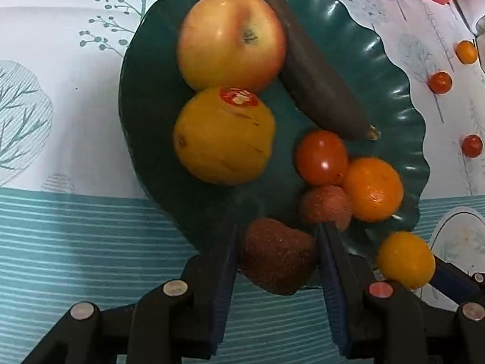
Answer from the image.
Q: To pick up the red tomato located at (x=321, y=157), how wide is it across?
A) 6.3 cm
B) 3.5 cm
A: B
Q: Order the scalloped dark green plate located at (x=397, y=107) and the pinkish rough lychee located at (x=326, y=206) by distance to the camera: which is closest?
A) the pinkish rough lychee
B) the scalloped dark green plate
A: A
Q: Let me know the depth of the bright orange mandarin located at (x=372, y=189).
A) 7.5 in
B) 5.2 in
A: A
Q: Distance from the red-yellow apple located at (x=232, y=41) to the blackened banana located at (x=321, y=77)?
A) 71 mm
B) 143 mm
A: A
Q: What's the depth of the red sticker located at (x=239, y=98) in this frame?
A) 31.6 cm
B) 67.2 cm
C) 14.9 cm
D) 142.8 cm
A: C
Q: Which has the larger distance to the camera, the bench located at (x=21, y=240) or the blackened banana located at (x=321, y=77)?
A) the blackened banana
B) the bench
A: A
